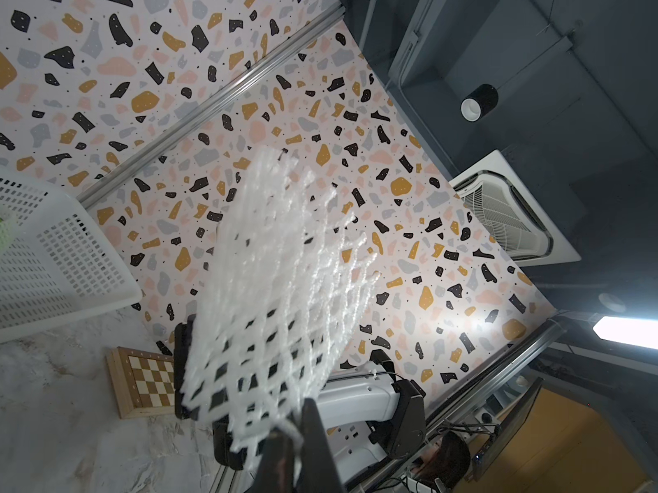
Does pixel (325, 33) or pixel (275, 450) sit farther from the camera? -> pixel (325, 33)
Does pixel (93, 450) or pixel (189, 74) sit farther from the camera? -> pixel (189, 74)
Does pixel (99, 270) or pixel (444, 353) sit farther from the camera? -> pixel (444, 353)
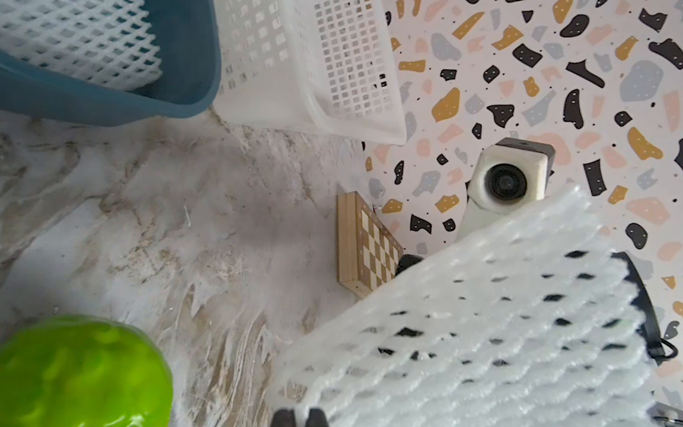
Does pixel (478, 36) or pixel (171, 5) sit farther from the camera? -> pixel (478, 36)
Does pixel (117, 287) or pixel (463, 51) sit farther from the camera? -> pixel (463, 51)
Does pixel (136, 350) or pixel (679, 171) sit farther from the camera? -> pixel (679, 171)
